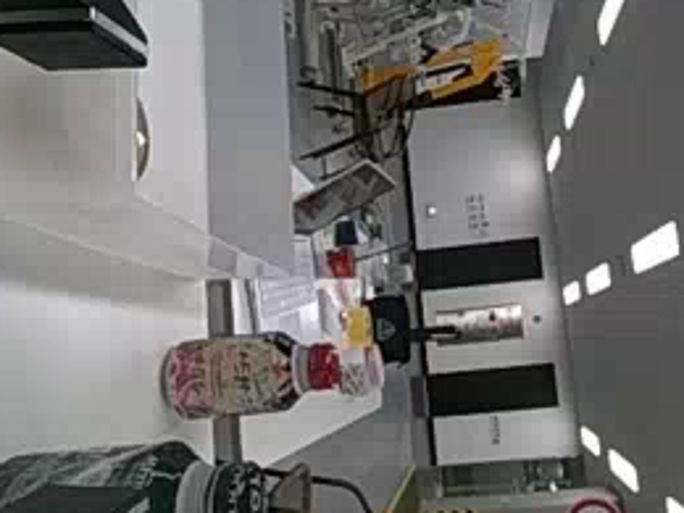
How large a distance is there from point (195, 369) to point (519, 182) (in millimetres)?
7606

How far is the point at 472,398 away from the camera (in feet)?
23.868

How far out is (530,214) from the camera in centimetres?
749.3

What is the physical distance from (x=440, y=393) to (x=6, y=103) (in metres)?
7.425

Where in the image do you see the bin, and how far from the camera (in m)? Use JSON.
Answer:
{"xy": [56, 159], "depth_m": 0.312}

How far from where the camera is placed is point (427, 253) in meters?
7.566

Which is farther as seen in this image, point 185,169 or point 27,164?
point 185,169

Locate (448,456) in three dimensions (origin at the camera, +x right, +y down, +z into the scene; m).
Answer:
(1.384, 2.596, 7.203)

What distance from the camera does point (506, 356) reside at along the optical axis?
24.005ft

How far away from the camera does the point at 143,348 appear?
450mm

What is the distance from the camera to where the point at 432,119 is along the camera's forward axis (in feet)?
25.383

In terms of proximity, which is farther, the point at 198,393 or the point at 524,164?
the point at 524,164

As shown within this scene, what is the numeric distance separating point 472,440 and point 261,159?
7279 millimetres

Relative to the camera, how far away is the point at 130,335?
436 mm

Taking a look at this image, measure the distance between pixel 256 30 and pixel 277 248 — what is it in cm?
22.9

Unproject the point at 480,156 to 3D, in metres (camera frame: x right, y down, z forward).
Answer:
(1.899, -1.368, 7.680)

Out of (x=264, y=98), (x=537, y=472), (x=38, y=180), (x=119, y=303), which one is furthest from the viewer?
(x=537, y=472)

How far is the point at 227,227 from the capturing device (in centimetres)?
57.3
